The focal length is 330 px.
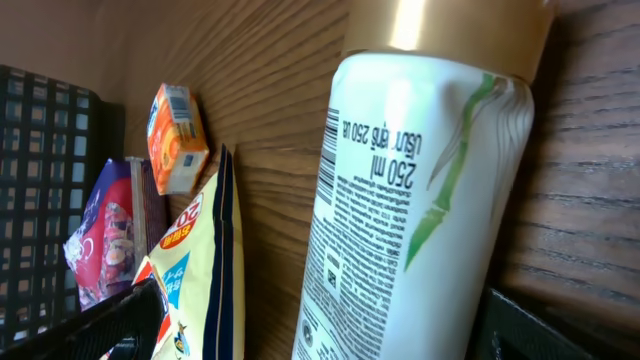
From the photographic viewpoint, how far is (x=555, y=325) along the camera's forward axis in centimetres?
6.6

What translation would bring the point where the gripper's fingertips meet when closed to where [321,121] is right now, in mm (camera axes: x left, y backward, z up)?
(-2, -60, 62)

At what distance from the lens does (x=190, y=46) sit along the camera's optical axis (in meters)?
0.281

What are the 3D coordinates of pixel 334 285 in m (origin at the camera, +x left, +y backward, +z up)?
(-0.005, -0.084, -0.028)

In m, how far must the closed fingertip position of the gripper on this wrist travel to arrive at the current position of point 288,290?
0.076

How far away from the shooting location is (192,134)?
0.763 ft

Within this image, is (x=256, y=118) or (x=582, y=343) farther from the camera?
(x=256, y=118)

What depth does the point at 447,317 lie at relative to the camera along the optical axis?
75 mm

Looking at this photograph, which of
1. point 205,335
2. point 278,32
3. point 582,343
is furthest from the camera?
point 278,32

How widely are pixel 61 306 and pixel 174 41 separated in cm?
37.5

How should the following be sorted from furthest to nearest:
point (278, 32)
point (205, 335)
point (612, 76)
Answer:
point (278, 32) > point (205, 335) > point (612, 76)

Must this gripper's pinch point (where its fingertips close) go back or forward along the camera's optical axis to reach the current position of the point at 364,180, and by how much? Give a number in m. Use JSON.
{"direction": "back", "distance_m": 0.021}

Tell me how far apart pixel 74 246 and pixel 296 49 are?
0.887 feet

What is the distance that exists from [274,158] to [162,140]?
0.107 meters

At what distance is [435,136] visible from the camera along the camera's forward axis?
2.54 inches

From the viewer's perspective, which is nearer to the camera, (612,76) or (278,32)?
(612,76)

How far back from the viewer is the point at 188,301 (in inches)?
5.80

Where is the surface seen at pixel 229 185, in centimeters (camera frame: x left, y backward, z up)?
(5.2, -19.2, -0.4)

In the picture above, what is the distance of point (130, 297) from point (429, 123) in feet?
0.266

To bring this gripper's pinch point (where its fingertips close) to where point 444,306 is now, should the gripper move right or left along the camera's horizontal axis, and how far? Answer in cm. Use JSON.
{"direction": "right", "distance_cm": 2.9}

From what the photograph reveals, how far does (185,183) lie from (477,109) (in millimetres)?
231

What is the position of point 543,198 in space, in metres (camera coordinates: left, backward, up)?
(-0.062, -0.089, -0.005)

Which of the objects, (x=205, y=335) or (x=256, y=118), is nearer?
(x=205, y=335)

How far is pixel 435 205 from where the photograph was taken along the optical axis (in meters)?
0.068

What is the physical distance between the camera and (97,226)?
272 millimetres

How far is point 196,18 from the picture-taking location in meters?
0.275

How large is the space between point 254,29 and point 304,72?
0.065 meters
